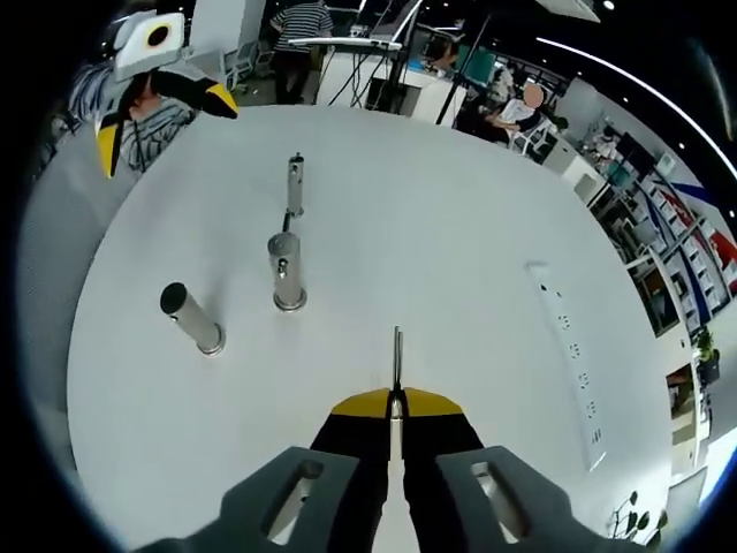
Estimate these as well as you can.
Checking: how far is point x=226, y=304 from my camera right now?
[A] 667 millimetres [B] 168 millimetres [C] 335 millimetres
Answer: B
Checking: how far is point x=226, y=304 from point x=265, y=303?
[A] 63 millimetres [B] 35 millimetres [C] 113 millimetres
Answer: B
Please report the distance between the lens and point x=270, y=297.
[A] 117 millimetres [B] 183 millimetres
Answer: B
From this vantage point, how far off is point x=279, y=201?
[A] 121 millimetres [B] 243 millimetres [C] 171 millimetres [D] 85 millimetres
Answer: B
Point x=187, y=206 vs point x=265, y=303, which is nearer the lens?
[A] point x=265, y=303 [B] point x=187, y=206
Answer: A
